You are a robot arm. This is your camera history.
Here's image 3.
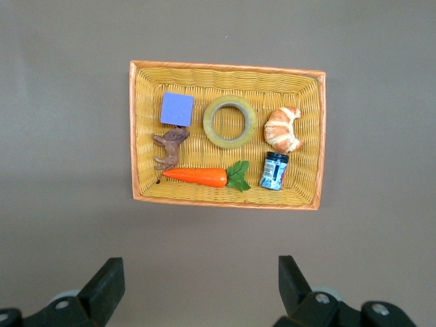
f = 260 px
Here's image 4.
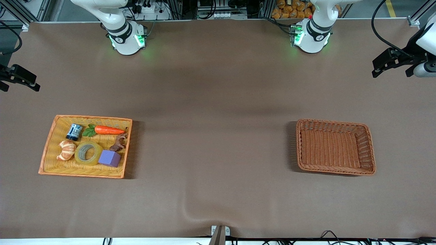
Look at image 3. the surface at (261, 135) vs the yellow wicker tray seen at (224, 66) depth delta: 80 millimetres.
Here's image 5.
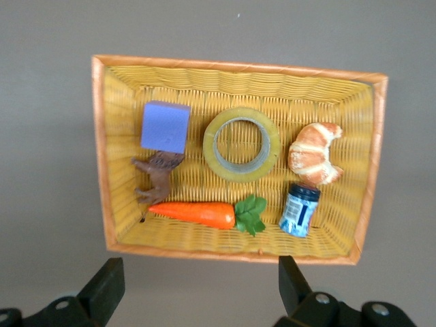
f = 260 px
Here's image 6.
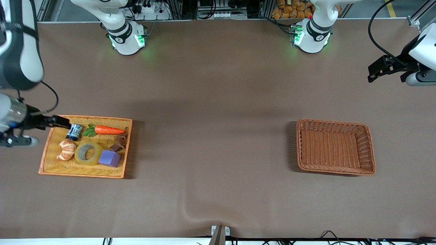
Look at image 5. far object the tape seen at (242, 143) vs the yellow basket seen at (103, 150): The tape.
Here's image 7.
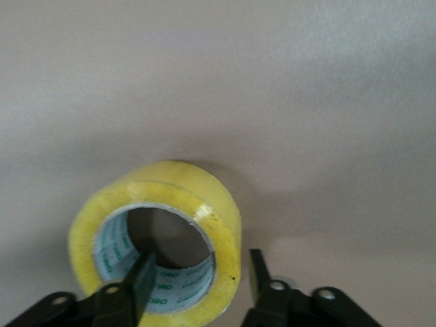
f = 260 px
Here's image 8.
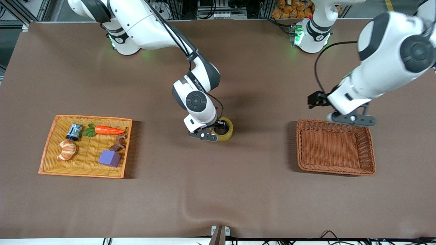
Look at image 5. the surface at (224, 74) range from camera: 351 millimetres.
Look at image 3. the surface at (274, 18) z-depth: 574 millimetres.
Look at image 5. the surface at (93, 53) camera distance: 400 millimetres.
